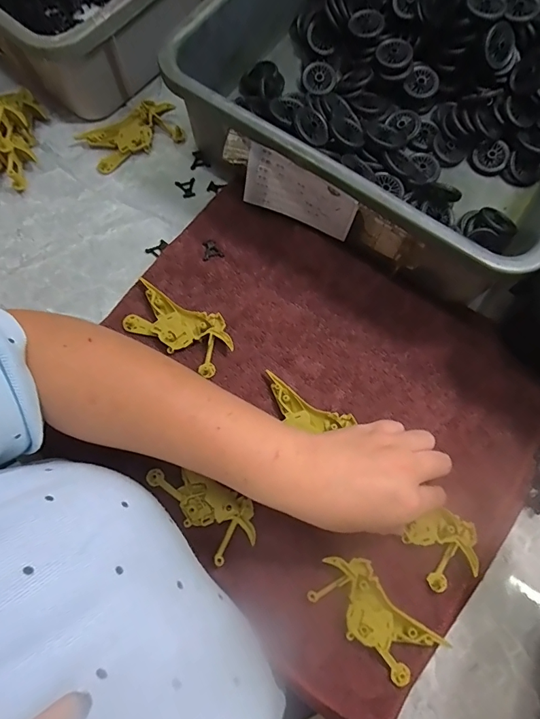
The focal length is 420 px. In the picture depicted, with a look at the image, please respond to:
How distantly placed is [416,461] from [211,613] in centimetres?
16.7

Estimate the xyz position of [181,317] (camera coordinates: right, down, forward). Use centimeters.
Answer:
(-8.2, -3.9, 38.4)

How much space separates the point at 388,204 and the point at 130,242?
25.2 centimetres

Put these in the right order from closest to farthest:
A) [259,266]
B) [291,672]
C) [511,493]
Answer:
[291,672]
[511,493]
[259,266]

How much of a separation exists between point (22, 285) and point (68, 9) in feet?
1.152

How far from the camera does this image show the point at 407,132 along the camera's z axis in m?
0.434

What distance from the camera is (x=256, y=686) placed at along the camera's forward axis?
254mm

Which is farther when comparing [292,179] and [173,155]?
[173,155]

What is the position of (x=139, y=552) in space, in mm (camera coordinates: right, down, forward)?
(-78, 114, 247)

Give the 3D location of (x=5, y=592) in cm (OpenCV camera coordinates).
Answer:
(-11.7, 10.3, 18.5)

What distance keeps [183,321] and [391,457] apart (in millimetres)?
214

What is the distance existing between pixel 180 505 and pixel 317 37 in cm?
50.7

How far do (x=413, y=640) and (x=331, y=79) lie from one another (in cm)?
54.0

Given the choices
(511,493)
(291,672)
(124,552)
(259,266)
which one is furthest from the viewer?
(259,266)

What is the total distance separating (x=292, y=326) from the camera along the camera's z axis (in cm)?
38.9

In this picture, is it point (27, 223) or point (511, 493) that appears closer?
point (511, 493)

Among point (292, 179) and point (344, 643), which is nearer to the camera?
point (344, 643)

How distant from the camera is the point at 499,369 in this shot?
0.372m

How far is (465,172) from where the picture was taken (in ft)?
1.439

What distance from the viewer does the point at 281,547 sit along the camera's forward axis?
1.102 ft

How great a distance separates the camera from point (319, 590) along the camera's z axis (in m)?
0.325

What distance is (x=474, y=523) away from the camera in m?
0.337

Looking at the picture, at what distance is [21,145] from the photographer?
1.396 ft
